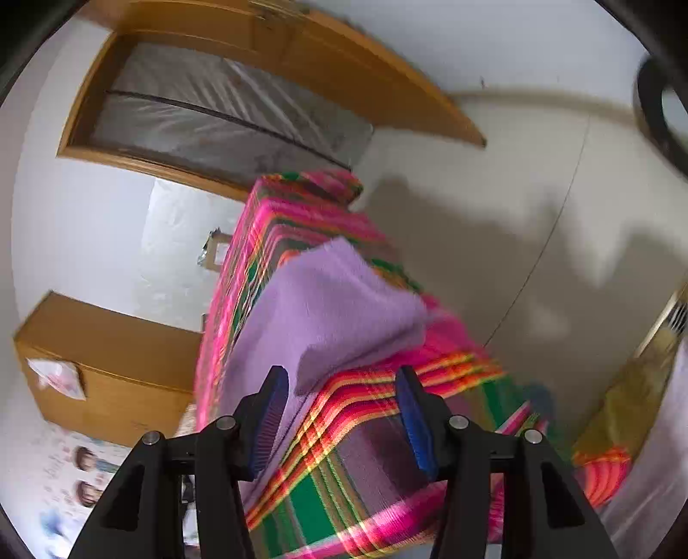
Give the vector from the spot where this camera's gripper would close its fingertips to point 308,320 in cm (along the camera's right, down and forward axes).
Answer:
(-2.0, -2.5, 2.2)

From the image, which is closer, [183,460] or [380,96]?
[183,460]

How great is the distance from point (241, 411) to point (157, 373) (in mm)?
1544

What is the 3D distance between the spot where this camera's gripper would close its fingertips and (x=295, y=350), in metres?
0.033

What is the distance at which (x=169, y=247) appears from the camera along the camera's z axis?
132.9 cm

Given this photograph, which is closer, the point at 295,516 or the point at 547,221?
the point at 295,516

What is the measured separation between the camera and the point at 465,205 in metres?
0.883

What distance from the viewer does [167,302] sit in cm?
148.8

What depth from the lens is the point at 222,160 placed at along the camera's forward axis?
1410 mm

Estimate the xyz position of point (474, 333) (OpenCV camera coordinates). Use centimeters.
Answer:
(42.6, 10.3, 76.5)

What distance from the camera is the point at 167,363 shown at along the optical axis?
1.300 metres

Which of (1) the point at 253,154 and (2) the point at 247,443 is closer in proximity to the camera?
(2) the point at 247,443

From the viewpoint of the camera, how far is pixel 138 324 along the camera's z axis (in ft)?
4.572

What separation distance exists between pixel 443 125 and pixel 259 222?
978mm

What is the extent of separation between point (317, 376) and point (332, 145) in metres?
1.869

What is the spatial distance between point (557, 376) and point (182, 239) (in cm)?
182.0

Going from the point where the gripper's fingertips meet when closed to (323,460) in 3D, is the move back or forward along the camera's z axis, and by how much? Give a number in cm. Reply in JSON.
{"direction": "back", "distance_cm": 2.2}

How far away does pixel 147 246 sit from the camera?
126.3 cm

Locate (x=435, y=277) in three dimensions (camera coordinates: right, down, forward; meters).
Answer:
(0.359, -0.089, 0.951)

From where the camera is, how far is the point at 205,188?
48.77 inches

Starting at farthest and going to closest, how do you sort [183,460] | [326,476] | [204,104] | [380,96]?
[204,104]
[380,96]
[326,476]
[183,460]

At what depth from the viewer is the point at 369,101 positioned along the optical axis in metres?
1.085

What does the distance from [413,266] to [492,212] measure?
403mm

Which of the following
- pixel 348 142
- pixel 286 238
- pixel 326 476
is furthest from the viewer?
pixel 348 142

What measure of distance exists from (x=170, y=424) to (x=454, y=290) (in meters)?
1.724

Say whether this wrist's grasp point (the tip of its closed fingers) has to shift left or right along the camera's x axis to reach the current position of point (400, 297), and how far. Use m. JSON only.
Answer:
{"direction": "right", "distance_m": 0.033}

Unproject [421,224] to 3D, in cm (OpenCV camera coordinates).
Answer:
(34.7, -33.2, 107.1)
